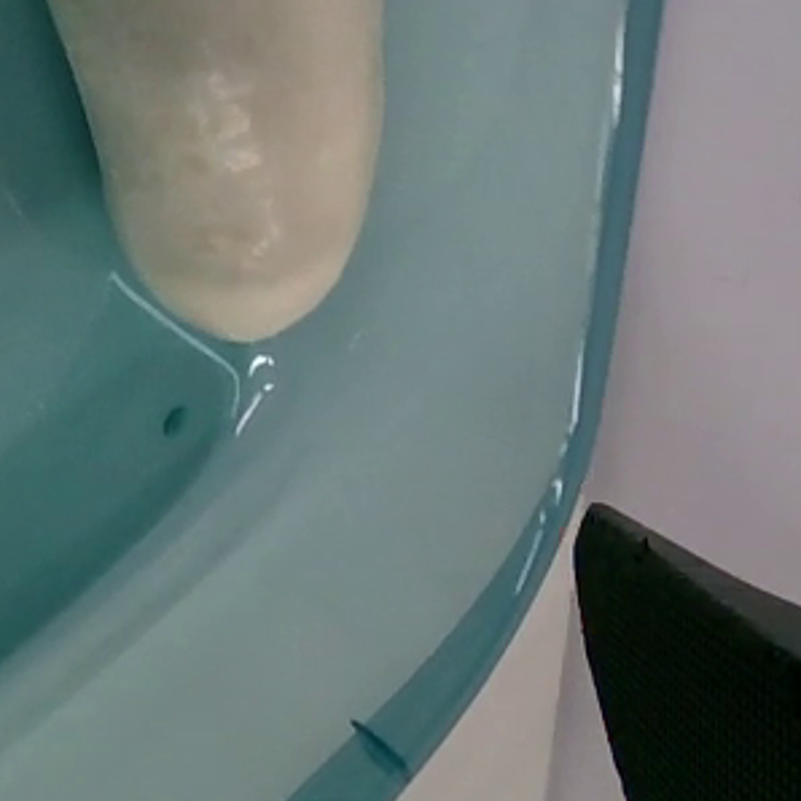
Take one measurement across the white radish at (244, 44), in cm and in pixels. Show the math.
True size ≈ 5.6 cm
Edge pixels: (69, 48), (381, 41)
Apparent size = √((381 - 69)² + (48 - 41)²) = 312 px
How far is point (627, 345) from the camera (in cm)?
44.9
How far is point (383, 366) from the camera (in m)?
0.336
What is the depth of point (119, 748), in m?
0.318
